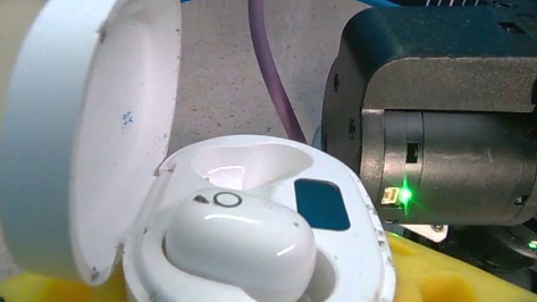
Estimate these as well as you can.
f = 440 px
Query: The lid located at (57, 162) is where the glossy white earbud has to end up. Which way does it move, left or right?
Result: left
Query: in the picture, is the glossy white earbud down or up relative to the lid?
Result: down
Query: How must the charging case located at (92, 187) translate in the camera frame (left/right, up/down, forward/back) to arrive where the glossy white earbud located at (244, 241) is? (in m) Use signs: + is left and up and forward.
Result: [-0.024, -0.004, -0.012]
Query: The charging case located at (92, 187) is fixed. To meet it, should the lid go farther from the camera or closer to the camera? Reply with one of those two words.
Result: farther
